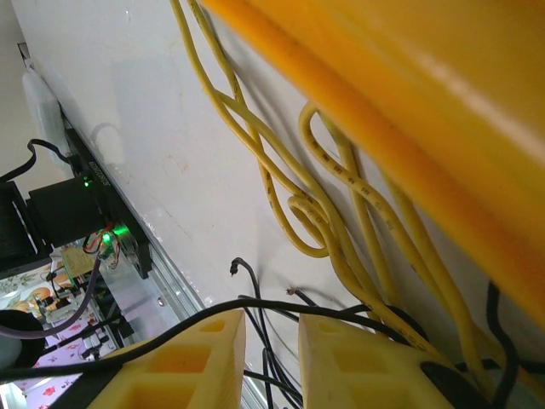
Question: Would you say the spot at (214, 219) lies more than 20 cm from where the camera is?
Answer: No.

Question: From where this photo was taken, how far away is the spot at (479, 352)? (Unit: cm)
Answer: 6.1 cm.

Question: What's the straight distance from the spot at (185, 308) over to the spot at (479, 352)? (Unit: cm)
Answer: 25.5 cm.

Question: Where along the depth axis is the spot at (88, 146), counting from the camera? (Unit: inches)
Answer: 14.1 in.

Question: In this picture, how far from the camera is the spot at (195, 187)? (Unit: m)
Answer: 0.164 m.

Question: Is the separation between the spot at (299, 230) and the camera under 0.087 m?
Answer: No.

